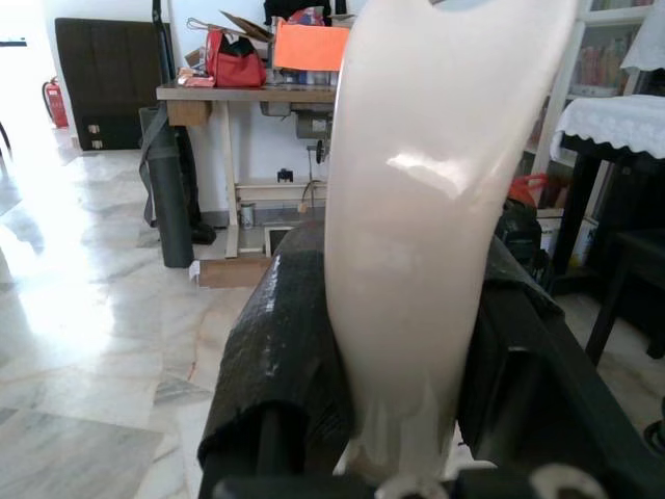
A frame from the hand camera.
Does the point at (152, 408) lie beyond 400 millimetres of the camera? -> Yep
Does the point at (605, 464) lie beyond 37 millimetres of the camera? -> Yep
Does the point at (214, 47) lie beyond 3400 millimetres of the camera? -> Nope
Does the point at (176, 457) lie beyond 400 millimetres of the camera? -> Yep
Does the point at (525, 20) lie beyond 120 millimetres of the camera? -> Nope
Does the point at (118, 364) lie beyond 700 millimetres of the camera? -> Yep
